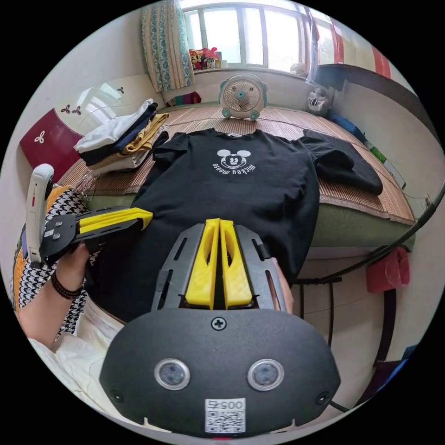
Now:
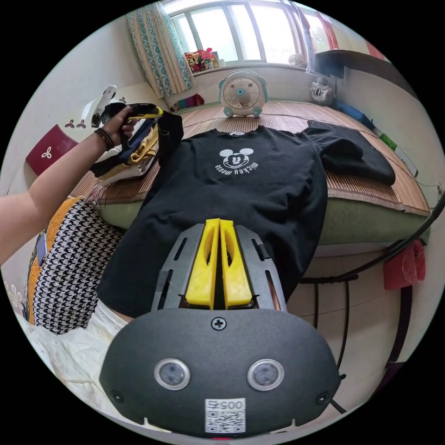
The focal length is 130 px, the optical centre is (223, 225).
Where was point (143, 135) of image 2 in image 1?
[140, 126]
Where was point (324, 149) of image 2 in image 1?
[318, 158]
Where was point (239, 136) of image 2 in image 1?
[237, 138]
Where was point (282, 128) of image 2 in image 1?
[278, 134]
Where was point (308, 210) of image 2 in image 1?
[302, 214]
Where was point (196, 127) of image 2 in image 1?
[192, 124]
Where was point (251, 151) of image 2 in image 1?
[249, 153]
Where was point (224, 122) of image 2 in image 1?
[221, 122]
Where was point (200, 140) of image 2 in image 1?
[198, 138]
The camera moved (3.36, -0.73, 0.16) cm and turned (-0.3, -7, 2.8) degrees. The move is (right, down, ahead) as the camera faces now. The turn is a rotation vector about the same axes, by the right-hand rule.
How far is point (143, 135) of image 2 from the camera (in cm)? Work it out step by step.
In image 1: (140, 126)
Lens distortion: too large to triangulate
Estimated depth ≈ 41.7 cm
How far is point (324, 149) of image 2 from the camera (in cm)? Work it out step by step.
In image 1: (318, 158)
Lens distortion: too large to triangulate
Estimated depth ≈ 28.8 cm
